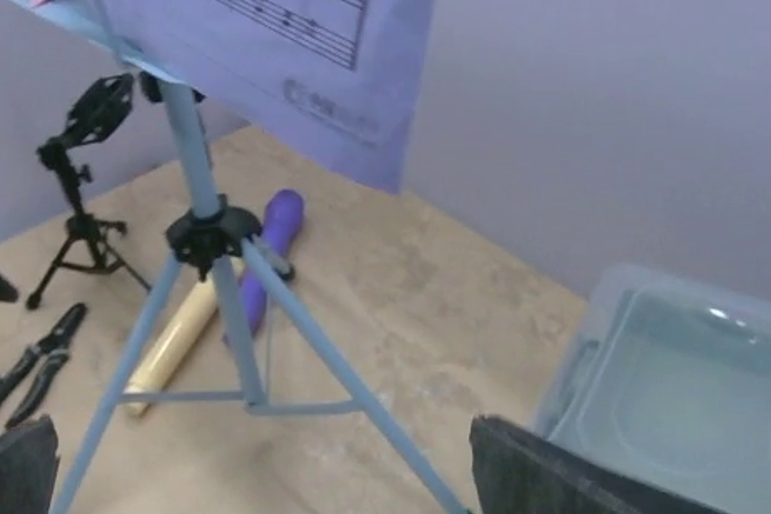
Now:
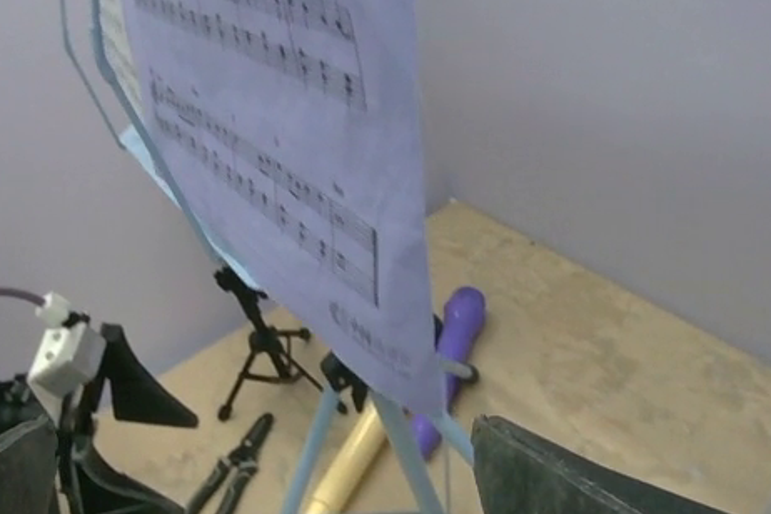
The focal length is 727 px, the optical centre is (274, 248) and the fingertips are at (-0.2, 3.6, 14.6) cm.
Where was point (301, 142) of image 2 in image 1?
out of view
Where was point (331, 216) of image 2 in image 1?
out of view
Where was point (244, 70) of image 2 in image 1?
out of view
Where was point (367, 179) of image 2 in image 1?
out of view
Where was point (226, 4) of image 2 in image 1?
out of view
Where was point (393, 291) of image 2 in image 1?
[379, 48]
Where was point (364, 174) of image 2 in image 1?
out of view
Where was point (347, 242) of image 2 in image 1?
[326, 4]
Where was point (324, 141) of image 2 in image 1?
out of view
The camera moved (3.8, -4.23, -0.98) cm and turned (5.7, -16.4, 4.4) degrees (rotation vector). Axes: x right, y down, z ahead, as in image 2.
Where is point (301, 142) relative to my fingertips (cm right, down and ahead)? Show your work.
In image 1: out of view, so can't triangulate
Estimated depth ~ 19.2 cm
Right of the camera = (x - centre x) * depth / focal length = (301 - 274) * 19.2 / 727 = 0.7 cm
Down from the camera = (y - centre y) * depth / focal length = (142 - 248) * 19.2 / 727 = -2.8 cm
Offset = (right, down, depth) - fingertips = (0.7, -2.8, 19.2) - (-0.2, 3.6, 14.6) = (0.9, -6.4, 4.6) cm
Would the fingertips close on that exact spot? no
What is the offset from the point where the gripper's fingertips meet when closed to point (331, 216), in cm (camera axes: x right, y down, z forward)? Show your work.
In image 1: out of view, so can't triangulate
Estimated depth ~ 19.1 cm
Right of the camera = (x - centre x) * depth / focal length = (331 - 274) * 19.1 / 727 = 1.5 cm
Down from the camera = (y - centre y) * depth / focal length = (216 - 248) * 19.1 / 727 = -0.8 cm
Offset = (right, down, depth) - fingertips = (1.5, -0.8, 19.1) - (-0.2, 3.6, 14.6) = (1.7, -4.4, 4.5) cm
Would the fingertips close on that exact spot? no
